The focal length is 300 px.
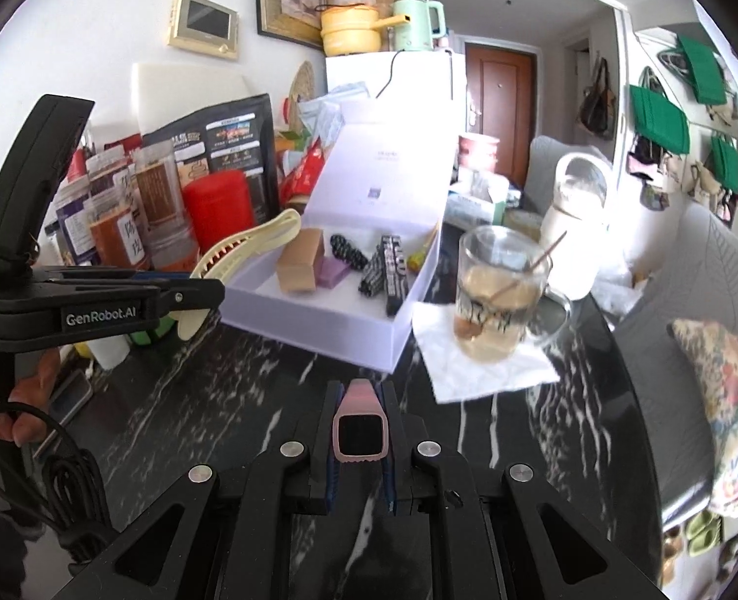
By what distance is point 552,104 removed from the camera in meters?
2.318

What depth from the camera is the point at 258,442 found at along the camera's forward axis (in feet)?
0.716

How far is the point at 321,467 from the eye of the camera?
0.220 ft

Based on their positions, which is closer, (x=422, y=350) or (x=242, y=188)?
(x=422, y=350)

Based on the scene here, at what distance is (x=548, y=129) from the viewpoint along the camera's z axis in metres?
2.563

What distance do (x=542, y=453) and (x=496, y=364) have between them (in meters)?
0.103

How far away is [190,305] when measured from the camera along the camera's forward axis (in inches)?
5.99

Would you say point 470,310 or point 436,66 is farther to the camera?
point 436,66

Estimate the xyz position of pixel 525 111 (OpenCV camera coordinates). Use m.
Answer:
(1.983, -2.383, 2.875)

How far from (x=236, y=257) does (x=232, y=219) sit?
0.241 m

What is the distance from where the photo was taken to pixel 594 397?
0.764 ft

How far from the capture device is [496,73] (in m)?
2.725

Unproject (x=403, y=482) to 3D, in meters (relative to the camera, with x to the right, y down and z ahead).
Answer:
(0.009, 0.044, 0.063)

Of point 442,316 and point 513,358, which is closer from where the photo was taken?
point 513,358

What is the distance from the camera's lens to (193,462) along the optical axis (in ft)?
0.642

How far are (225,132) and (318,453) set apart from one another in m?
0.527

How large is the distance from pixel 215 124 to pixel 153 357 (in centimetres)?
38.5

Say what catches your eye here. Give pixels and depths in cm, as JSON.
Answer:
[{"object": "pink bar", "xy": [360, 429], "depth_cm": 8.0}, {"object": "box", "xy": [346, 338], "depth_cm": 27.7}]
